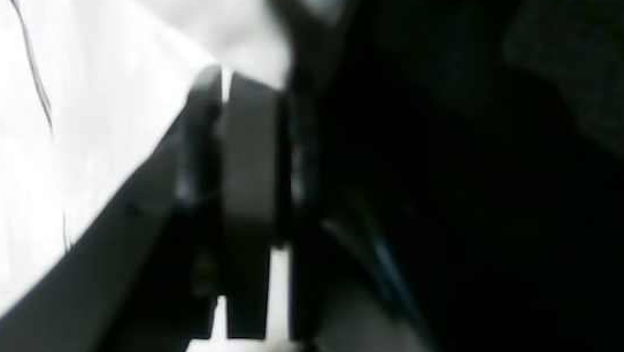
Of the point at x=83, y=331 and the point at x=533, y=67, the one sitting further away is the point at x=533, y=67.
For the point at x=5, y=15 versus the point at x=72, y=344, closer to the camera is the point at x=72, y=344.
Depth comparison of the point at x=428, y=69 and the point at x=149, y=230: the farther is the point at x=428, y=69.
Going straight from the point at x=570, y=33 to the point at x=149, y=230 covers 6.6 cm.
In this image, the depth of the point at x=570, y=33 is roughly 9.5 cm.
